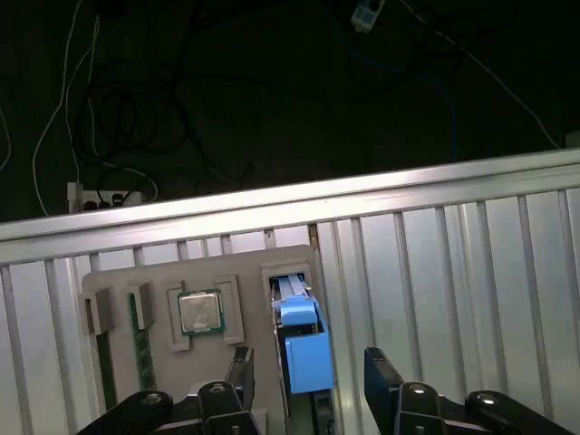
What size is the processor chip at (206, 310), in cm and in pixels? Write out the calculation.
Real size ≈ 3.5 cm
Opposite edges: (181, 314), (221, 309)
Apparent size = √((221 - 181)² + (314 - 309)²) = 40 px
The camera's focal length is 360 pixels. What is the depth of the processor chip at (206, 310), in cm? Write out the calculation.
Depth = focal length · real size / apparent size = 360 · 3.5 / 40 = 31.5 cm
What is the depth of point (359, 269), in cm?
33.3
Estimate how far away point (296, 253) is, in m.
0.32
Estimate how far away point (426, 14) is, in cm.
117.8
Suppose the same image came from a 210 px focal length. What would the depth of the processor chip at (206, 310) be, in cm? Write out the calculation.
Depth = focal length · real size / apparent size = 210 · 3.5 / 40 = 18.4 cm
